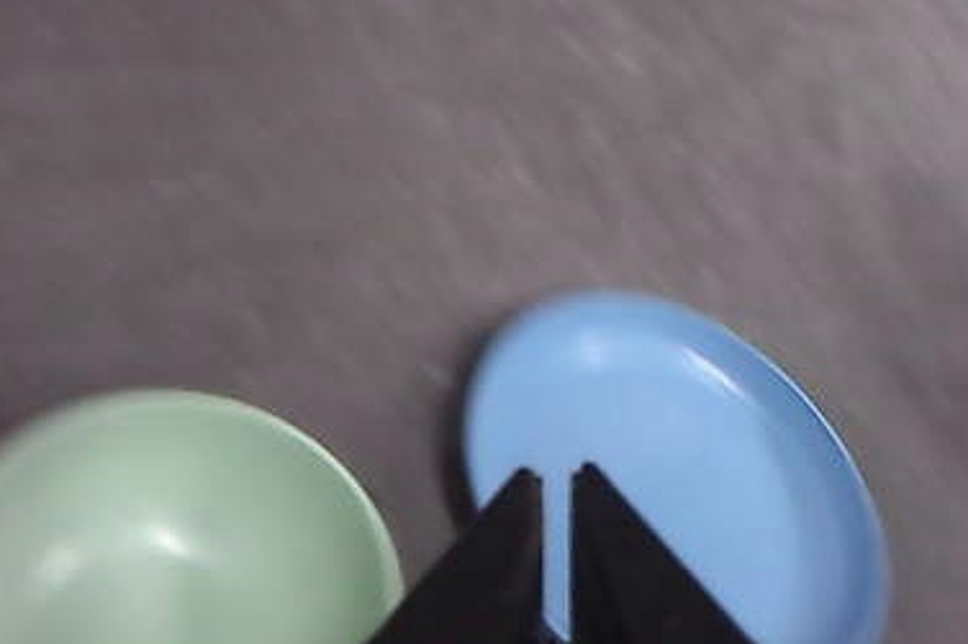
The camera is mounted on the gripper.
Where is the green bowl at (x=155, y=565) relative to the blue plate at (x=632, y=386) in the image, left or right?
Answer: left
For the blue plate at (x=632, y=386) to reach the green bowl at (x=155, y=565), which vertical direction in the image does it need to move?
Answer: down
